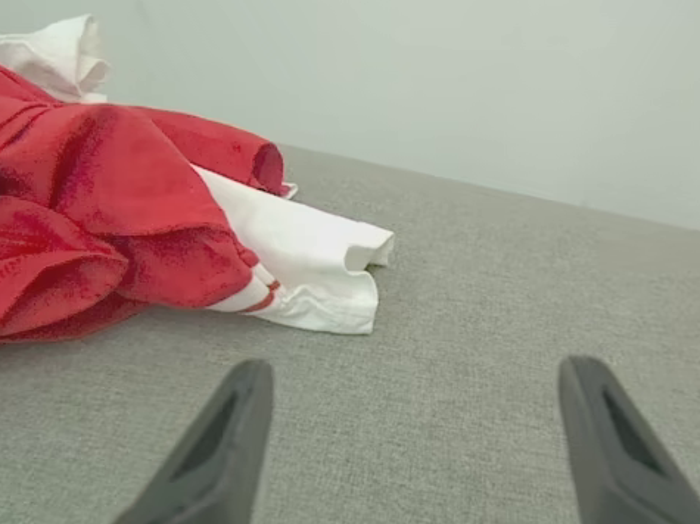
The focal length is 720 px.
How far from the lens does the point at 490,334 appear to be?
310 millimetres

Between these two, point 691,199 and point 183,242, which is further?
point 691,199

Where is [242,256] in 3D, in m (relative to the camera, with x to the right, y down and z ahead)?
(-0.039, -0.001, 0.272)

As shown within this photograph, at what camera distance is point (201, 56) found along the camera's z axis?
747 mm

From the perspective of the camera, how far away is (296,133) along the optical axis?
75.6 centimetres

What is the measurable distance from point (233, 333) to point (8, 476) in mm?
98

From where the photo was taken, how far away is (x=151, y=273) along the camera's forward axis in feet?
0.900

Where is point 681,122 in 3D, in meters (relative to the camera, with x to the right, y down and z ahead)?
(0.315, -0.133, 0.679)

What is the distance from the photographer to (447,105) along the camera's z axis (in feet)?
2.356

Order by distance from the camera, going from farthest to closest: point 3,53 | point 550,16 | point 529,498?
point 550,16 > point 3,53 > point 529,498

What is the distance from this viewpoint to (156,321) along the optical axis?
0.971 ft

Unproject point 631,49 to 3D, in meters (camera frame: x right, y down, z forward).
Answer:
(0.258, -0.195, 0.665)

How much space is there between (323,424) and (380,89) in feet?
1.718

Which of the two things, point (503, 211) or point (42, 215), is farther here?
point (503, 211)

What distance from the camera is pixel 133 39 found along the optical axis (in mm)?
754

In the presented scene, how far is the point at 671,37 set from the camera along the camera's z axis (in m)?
0.655

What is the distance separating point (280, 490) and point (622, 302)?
0.677 ft

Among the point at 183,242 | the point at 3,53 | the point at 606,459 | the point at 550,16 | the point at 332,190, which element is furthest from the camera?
the point at 550,16

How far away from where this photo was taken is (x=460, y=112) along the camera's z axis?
28.26 inches

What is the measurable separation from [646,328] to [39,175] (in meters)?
0.262

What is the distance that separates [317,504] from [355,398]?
5.2 centimetres

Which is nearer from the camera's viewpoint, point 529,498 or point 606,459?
point 606,459

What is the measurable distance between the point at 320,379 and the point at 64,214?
108mm
